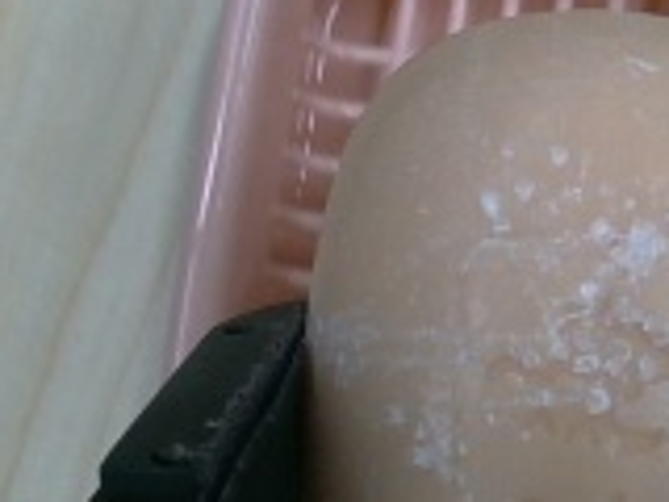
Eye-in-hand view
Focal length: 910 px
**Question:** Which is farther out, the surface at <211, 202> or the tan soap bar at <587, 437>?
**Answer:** The more distant is the surface at <211, 202>.

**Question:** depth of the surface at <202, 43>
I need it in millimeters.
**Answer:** About 183 millimeters.

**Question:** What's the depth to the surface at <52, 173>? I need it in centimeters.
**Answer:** About 18.8 centimeters from the camera.

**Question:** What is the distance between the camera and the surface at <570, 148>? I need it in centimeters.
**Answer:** It's 7.6 centimeters away.

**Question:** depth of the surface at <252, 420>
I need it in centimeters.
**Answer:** It's about 7.7 centimeters away.

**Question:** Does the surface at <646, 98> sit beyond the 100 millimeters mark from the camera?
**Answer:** no

